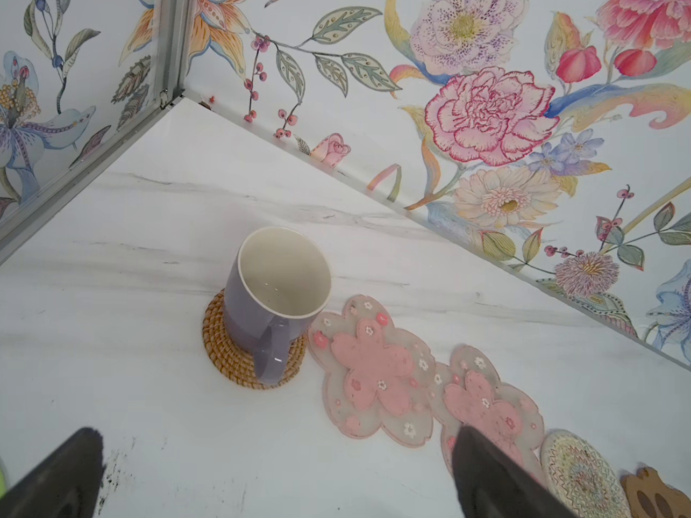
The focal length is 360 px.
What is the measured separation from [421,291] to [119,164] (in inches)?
16.23

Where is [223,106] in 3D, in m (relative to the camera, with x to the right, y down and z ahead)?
(-0.201, -0.235, 0.562)

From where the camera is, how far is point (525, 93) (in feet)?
1.668

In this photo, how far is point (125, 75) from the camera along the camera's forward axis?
43.9cm

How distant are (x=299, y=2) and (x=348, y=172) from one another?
0.241m

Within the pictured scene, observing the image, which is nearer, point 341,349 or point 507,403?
point 341,349

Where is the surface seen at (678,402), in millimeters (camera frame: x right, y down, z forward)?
(469, 192, 635)

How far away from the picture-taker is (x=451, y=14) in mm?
457

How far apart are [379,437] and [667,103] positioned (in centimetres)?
49.4

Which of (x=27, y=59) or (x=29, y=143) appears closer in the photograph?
(x=27, y=59)

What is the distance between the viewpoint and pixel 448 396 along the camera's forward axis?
17.05 inches

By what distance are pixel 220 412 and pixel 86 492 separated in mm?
240

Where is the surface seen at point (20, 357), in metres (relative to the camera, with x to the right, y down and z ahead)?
(-0.256, 0.074, 0.246)

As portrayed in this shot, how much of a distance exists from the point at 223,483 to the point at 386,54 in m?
0.496

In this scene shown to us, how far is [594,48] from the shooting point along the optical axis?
46.9cm

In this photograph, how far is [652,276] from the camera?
66.4cm

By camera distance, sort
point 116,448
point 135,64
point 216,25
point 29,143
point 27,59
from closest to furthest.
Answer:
point 116,448 → point 27,59 → point 29,143 → point 135,64 → point 216,25

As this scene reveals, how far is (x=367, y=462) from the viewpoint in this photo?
1.139ft

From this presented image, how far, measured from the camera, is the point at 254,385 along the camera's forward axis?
32.8cm

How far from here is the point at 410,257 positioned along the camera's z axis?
54.0 centimetres

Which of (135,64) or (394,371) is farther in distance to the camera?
(135,64)

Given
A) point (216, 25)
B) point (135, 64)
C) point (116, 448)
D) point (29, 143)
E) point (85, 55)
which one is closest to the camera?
point (116, 448)

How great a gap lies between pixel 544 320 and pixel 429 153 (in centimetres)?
28.5
